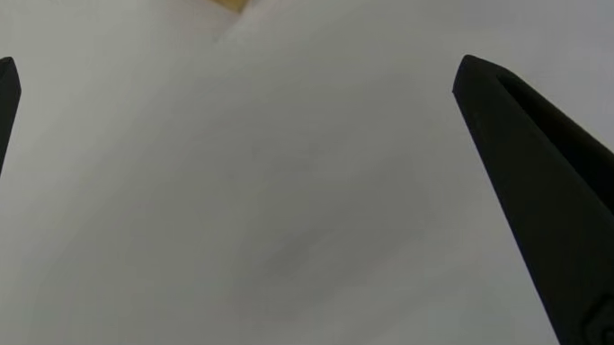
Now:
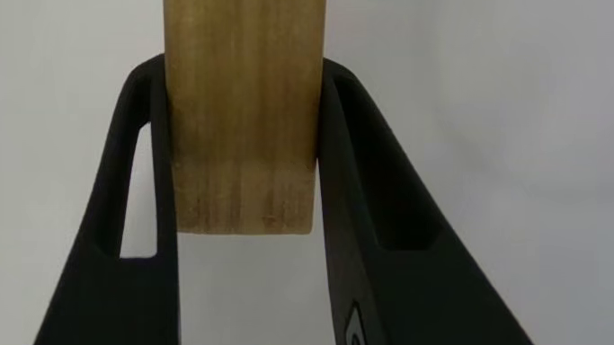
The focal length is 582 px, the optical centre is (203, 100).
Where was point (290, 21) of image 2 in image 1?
moved
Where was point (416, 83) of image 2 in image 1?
out of view
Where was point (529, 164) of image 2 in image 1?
out of view
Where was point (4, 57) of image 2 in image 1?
out of view
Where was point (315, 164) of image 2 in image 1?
on the gripper
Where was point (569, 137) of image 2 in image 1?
out of view
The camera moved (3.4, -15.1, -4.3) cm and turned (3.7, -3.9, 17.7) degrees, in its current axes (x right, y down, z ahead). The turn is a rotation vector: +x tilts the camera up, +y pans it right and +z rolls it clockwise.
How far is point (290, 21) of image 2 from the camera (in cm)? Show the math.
Same point in image 1: it moved, so can't triangulate
Depth ~ 10.3 cm
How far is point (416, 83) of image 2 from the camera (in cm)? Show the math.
Same point in image 1: out of view, so can't triangulate
Depth ~ 20.2 cm
